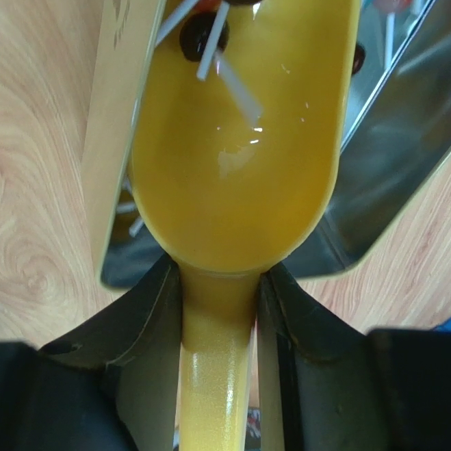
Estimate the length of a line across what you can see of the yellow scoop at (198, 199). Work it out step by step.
Physical size ≈ 5.2 cm
Opposite edges: (132, 190), (319, 217)
Size in pixels = sqrt((319 - 132)^2 + (217 - 190)^2) = 189 px
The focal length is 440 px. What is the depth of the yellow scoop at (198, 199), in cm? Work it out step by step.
Depth = focal length * physical size / size in pixels = 440 * 5.2 / 189 = 12.1 cm
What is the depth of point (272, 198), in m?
0.125
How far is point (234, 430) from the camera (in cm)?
13.5
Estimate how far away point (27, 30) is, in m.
0.142
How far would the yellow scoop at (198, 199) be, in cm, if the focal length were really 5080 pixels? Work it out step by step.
Depth = focal length * physical size / size in pixels = 5080 * 5.2 / 189 = 139.8 cm
